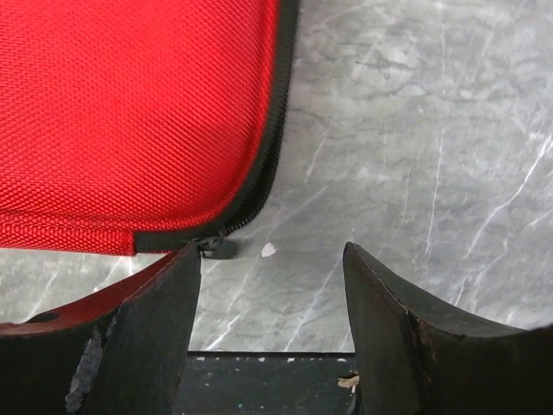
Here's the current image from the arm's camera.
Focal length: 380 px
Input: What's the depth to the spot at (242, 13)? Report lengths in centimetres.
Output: 12.7 centimetres
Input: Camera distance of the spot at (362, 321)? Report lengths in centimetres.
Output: 10.9 centimetres
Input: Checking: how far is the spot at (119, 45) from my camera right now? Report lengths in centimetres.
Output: 12.0 centimetres
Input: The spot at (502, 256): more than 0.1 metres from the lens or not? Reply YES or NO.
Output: YES
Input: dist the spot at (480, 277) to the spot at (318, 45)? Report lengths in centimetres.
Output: 20.8 centimetres
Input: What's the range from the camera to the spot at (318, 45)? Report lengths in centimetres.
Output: 22.7 centimetres
